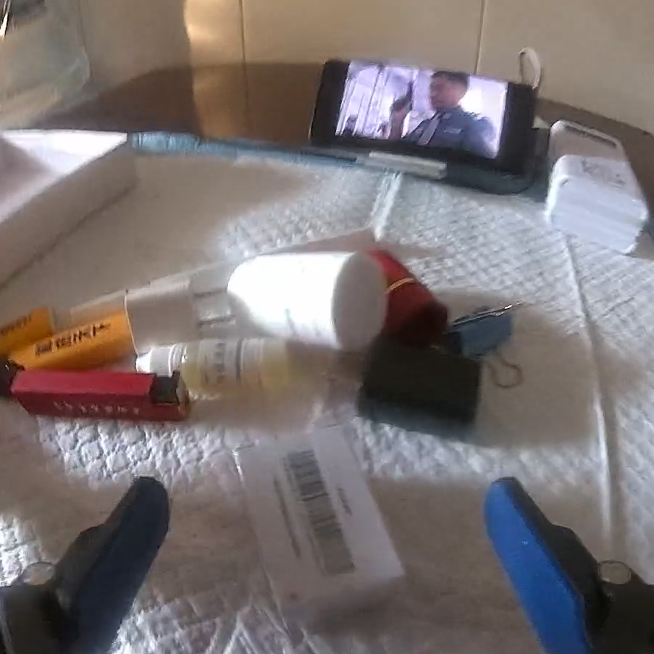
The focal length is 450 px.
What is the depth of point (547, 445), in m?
0.154
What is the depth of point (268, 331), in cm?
17.0
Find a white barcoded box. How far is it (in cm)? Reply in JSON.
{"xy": [324, 545], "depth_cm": 10.2}
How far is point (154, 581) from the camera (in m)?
0.120
